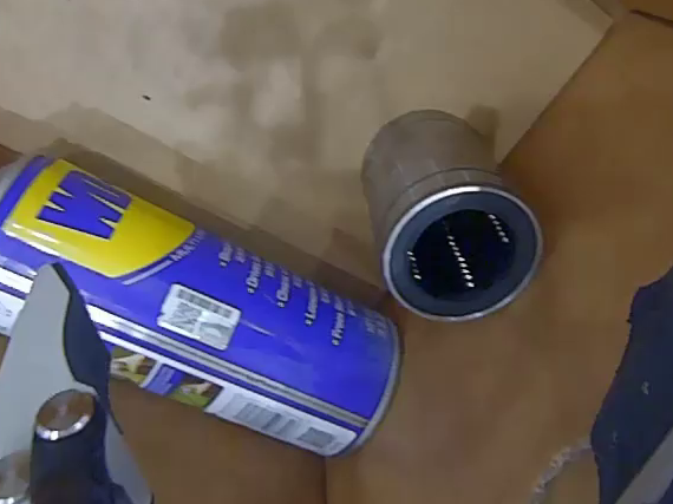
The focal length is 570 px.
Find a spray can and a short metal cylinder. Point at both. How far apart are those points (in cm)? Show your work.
Spray can: pixel (196, 319), depth ≈ 20.0 cm
Short metal cylinder: pixel (459, 246), depth ≈ 19.9 cm
Offset in the image plane ≈ 9.6 cm
Depth offset = 20.0 − 19.9 = 0.1 cm
Distance = √(offset in the image plane² + depth offset²) = √(9.6² + 0.1²) = 9.6 cm
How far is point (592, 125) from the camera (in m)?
0.201
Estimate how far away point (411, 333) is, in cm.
23.8
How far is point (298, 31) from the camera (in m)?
0.207
